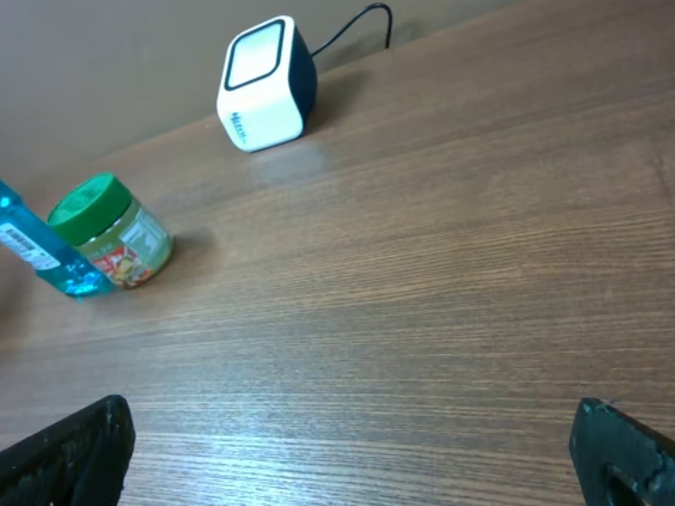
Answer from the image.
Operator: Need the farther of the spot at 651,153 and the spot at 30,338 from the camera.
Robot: The spot at 30,338.
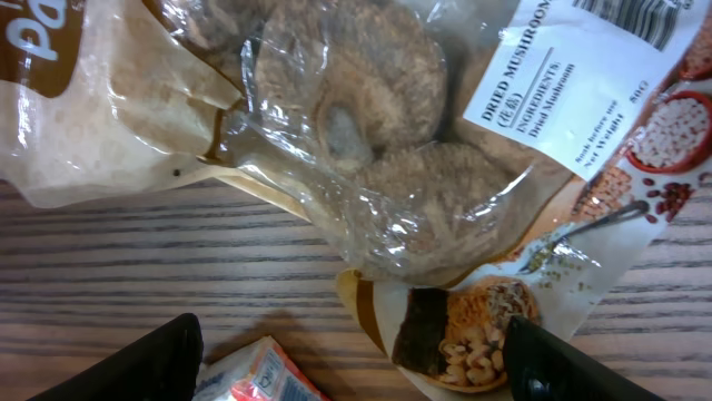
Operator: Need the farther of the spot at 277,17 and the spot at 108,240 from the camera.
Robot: The spot at 108,240.
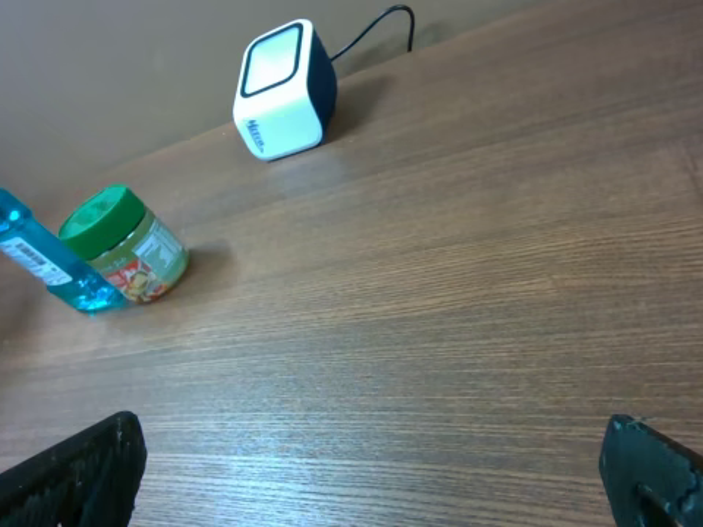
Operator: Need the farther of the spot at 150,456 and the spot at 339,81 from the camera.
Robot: The spot at 339,81.
